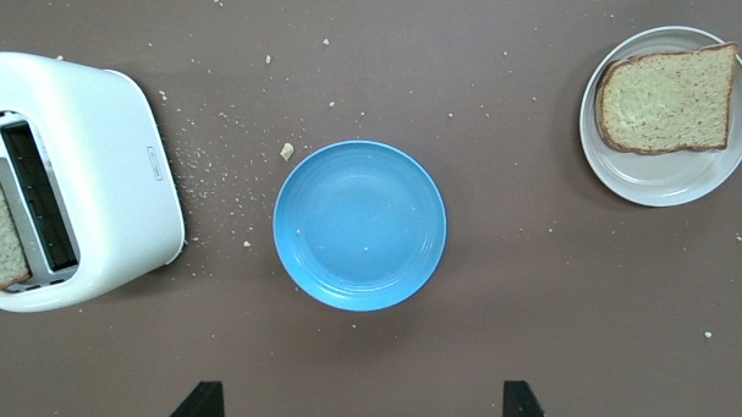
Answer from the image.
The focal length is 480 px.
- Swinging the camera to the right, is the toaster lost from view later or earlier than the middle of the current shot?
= earlier
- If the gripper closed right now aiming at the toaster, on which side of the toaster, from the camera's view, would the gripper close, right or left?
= right
